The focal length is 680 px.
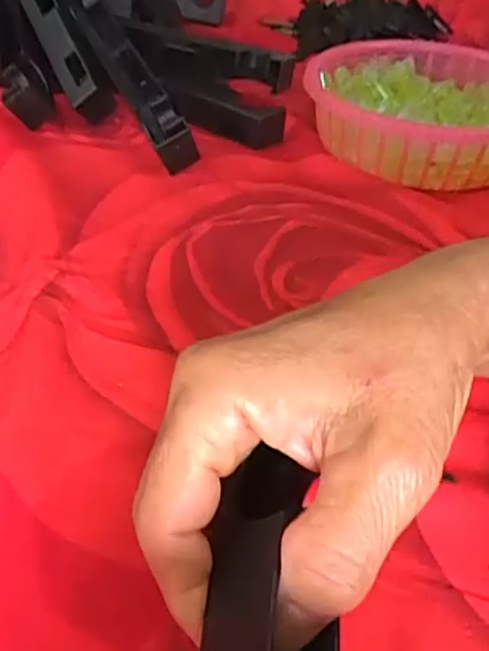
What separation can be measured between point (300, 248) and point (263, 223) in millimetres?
33

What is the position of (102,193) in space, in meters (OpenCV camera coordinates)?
(-0.087, -0.080, 0.421)

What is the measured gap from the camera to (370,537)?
166mm

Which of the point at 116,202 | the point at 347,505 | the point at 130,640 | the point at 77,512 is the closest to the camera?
the point at 347,505

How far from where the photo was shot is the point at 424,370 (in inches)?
7.29

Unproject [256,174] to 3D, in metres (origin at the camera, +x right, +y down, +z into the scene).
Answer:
(0.007, -0.098, 0.467)

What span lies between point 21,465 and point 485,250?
17.5 cm

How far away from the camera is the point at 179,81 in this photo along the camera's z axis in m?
0.53

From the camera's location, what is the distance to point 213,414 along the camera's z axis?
18.0 cm

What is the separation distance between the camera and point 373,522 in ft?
0.55

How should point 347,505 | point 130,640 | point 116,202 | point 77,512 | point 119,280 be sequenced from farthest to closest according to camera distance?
point 116,202 → point 119,280 → point 77,512 → point 130,640 → point 347,505

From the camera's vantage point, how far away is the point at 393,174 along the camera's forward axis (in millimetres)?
462

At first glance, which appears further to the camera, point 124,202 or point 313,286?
point 124,202

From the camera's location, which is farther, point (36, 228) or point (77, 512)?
point (36, 228)

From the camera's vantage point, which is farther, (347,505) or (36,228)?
(36,228)

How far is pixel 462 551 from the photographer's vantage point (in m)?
0.24

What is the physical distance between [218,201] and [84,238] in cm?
9.3

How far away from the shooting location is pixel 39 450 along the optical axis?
24.9 centimetres

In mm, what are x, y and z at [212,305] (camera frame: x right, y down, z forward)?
(-16, -10, 346)

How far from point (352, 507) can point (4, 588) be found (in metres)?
0.12

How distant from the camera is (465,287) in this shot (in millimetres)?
208

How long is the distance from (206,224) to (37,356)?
154 mm

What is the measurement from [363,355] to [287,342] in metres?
0.02
